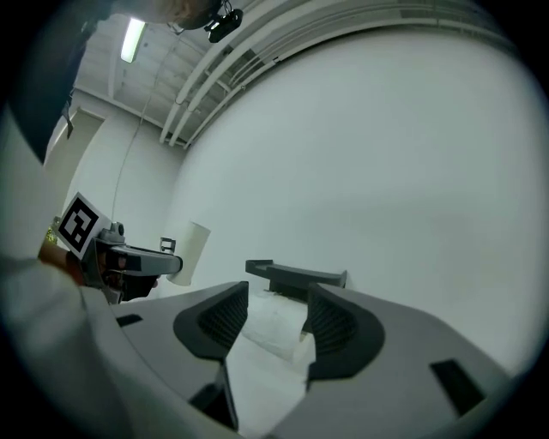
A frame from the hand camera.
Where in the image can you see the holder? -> (297,277)
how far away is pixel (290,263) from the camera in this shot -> 28.8 centimeters
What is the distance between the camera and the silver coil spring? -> Not in the image
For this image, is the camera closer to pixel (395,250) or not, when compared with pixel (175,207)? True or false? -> True
